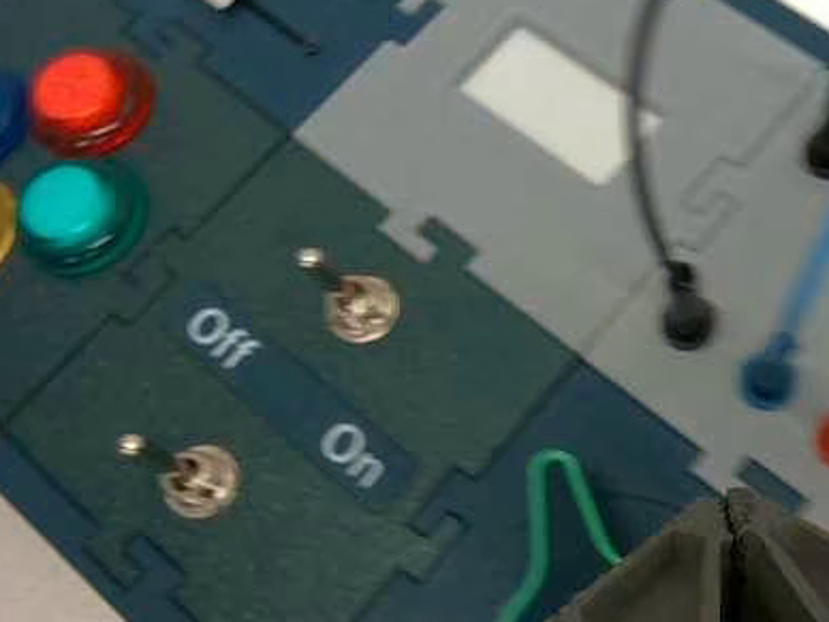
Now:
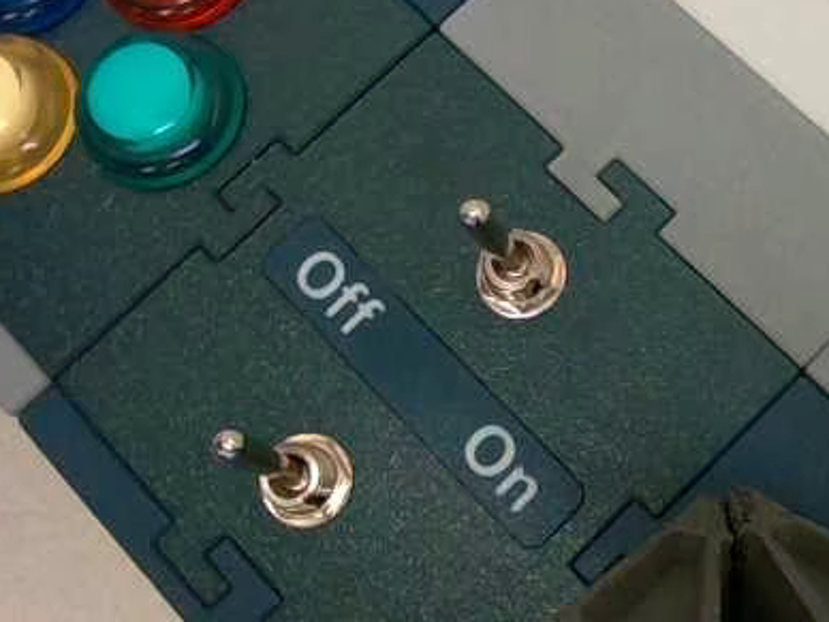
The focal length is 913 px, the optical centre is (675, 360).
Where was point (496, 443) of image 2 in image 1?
[348, 437]
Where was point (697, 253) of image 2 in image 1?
[495, 279]
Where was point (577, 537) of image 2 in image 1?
[414, 502]
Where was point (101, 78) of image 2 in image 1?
[32, 195]
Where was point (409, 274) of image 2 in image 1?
[277, 318]
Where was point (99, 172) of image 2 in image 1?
[32, 265]
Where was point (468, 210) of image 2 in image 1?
[304, 256]
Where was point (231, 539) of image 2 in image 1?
[143, 535]
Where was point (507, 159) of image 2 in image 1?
[348, 225]
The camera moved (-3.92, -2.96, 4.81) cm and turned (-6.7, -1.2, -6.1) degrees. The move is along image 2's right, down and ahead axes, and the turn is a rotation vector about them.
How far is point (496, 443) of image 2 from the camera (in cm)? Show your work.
In image 1: (348, 437)
Lens distortion: small
Without the rotation = (348, 437) rotated by (6.7, 1.2, 6.1) degrees = (369, 296)
Shift in y = 296 - 443 = -147 px
Pixels from centre = 296 - 360 = -64 px
Depth = (focal length * move down - pixels from centre * move ahead) / shift = (913 * (-2.96) - (-64) * 4.81) / (-147) = (-2702.48 - (-307.84)) / (-147) = -2394.64 / (-147) = 16.3 cm
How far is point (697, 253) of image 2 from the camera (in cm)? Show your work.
In image 1: (495, 279)
Lens distortion: small
Without the rotation = (495, 279) rotated by (6.7, 1.2, 6.1) degrees = (527, 152)
Shift in x = 527 - 697 = -170 px
Pixels from centre = 527 - 675 = -148 px
Depth = (focal length * move right - pixels from centre * move ahead) / shift = (913 * (-3.92) - (-148) * 4.81) / (-170) = (-3578.96 - (-711.88)) / (-170) = -2867.08 / (-170) = 16.9 cm
